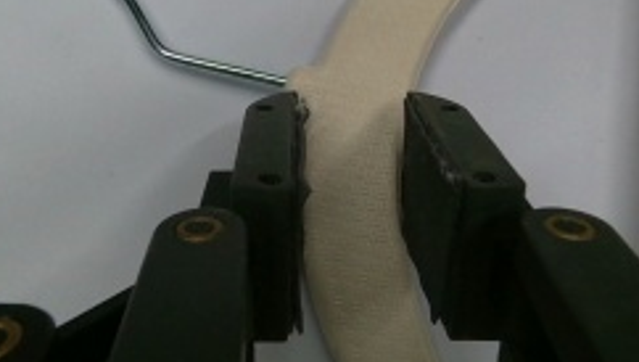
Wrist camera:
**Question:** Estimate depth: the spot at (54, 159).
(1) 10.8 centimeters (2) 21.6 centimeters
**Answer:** 1

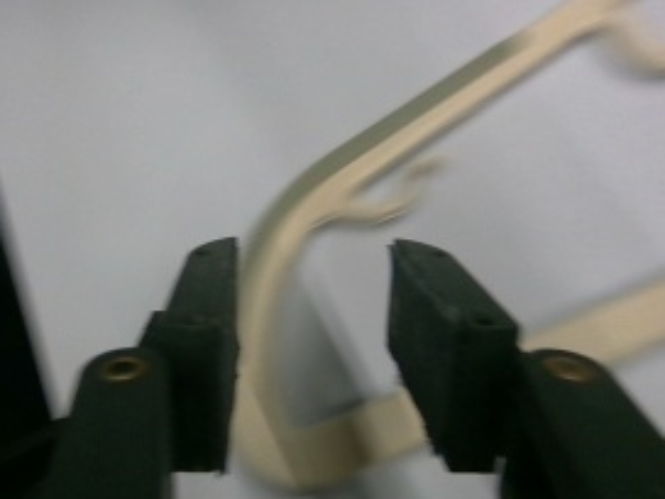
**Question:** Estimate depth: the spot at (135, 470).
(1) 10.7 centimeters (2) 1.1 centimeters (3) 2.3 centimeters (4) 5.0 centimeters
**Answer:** 4

